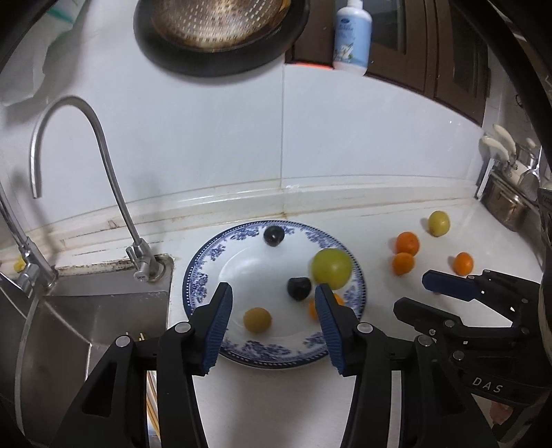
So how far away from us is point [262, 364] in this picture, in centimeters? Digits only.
16.5
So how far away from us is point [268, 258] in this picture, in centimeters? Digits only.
28.1
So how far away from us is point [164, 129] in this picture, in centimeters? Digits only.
24.1
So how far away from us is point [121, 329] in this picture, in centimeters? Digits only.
20.4
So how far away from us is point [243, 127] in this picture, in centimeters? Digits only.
27.0
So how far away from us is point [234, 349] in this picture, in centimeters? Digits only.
17.7
